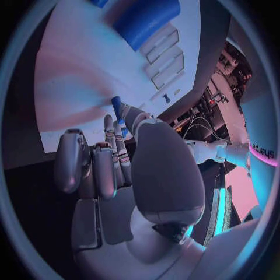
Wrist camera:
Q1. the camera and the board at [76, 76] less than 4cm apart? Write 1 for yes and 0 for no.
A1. 0

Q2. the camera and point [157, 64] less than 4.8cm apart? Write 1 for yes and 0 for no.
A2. 0

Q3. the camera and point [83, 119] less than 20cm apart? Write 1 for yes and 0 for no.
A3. 1

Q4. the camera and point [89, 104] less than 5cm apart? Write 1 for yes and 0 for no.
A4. 0

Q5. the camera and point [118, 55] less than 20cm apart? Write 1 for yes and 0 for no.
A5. 1

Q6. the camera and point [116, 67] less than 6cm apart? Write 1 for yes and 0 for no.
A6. 0

